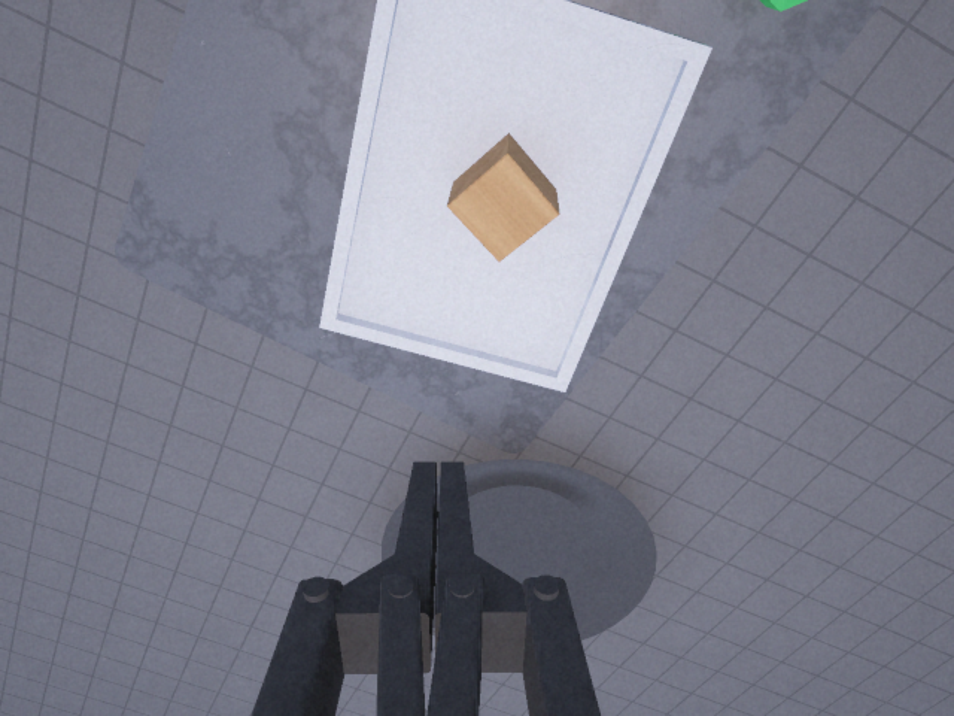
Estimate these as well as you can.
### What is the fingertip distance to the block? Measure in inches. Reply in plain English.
My estimate: 7.0 inches.

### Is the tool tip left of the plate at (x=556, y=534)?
Yep.

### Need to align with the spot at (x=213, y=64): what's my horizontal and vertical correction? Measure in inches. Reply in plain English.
Go 4.3 inches left and 2.5 inches up.

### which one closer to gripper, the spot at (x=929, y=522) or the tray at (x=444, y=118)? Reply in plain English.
That's the tray.

